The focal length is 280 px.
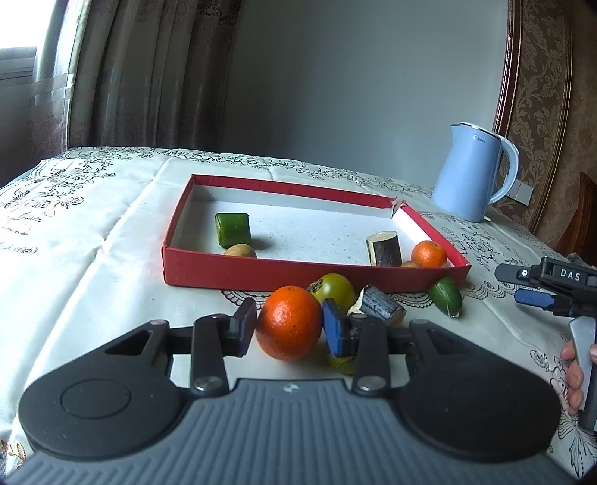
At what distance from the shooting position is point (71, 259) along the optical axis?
0.187 metres

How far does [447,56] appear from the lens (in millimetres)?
857

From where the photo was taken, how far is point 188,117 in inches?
41.43

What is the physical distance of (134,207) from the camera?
0.292m

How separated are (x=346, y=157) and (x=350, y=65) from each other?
0.411 m

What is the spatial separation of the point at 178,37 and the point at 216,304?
2.989 ft

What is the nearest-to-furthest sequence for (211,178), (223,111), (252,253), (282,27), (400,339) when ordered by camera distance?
1. (400,339)
2. (252,253)
3. (211,178)
4. (282,27)
5. (223,111)

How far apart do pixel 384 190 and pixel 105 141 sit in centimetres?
71.1

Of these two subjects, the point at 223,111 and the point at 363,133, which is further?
the point at 223,111

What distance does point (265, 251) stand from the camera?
0.268m

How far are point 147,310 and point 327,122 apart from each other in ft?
3.679

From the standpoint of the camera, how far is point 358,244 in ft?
1.071

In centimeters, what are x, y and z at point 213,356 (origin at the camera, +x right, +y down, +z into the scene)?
(-2.3, 3.5, 7.4)

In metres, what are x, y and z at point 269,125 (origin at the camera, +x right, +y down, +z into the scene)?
(-0.097, -0.498, 1.182)

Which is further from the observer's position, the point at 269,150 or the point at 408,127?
the point at 269,150

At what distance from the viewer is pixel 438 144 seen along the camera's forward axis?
1015mm

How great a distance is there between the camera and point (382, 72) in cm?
97.5

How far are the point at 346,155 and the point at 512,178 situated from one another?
739 millimetres

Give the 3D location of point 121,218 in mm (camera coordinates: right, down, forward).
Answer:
(-184, -19, 263)

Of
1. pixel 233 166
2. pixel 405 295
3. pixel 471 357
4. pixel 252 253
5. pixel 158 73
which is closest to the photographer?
pixel 471 357

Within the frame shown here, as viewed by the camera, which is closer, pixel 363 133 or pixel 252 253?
pixel 252 253

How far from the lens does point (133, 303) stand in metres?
0.170

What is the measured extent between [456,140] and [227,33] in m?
1.075
